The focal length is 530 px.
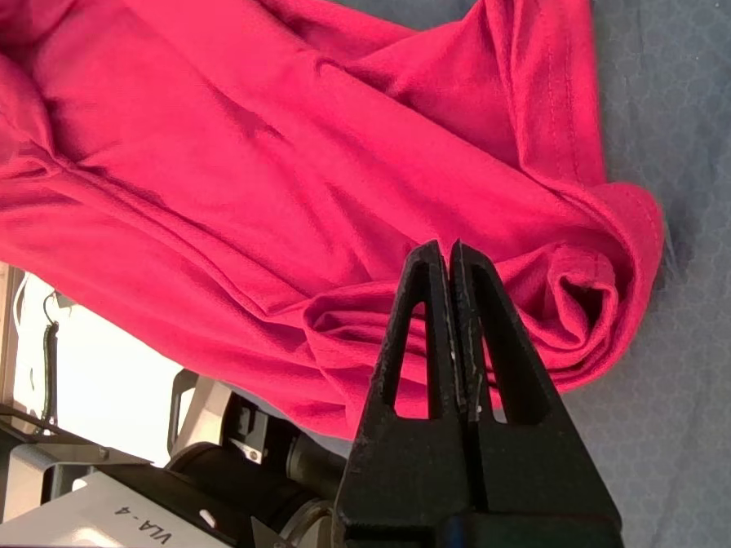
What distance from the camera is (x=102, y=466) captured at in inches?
19.71

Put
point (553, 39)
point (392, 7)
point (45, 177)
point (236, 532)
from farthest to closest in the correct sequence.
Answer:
point (236, 532)
point (45, 177)
point (392, 7)
point (553, 39)

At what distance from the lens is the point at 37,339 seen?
54.49 inches

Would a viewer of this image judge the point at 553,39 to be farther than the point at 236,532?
No

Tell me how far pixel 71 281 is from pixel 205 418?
1.573ft

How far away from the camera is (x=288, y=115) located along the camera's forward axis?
0.24m

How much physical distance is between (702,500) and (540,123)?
154 mm

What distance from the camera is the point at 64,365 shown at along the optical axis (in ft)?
4.38

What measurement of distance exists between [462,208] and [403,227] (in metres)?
0.03

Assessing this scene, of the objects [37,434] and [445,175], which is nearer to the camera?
[445,175]

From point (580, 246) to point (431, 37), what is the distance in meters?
0.09

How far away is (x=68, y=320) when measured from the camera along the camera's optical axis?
1.29m

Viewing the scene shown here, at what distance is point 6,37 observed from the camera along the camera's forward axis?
34.1 centimetres

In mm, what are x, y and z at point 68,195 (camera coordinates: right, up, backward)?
(-170, 45, -313)

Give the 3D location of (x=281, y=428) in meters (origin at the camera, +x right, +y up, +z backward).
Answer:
(-0.113, -0.211, -0.726)

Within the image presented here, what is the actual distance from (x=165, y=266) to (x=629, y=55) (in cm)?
23.6

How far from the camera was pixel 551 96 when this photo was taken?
17.8 cm

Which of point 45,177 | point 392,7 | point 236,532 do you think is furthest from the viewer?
point 236,532

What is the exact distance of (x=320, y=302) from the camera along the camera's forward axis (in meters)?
0.21

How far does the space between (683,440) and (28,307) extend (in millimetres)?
1526

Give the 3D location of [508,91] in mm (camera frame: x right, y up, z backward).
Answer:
(51, 65, -184)

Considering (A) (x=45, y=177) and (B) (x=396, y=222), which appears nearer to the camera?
(B) (x=396, y=222)

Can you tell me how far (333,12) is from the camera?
22.8 cm
